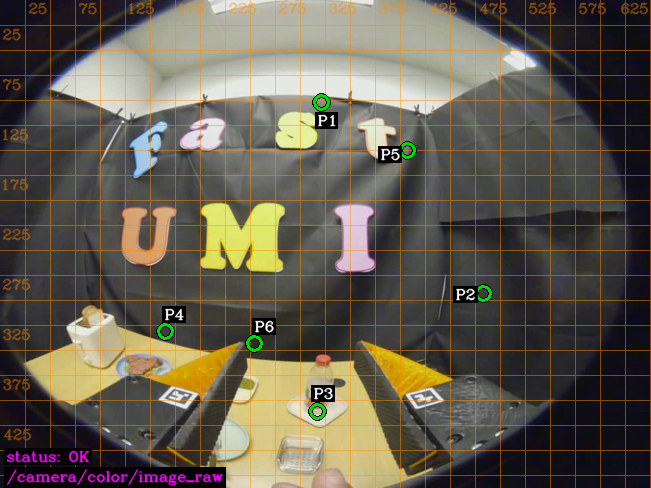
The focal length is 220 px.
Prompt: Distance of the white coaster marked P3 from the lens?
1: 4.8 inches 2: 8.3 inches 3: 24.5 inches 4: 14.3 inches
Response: 4: 14.3 inches

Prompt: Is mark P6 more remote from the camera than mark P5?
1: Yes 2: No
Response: 2: No

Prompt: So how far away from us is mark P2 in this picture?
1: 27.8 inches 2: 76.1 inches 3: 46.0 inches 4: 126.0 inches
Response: 1: 27.8 inches

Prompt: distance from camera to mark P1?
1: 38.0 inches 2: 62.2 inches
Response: 1: 38.0 inches

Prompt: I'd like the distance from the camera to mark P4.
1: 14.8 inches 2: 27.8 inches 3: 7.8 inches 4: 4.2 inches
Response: 2: 27.8 inches

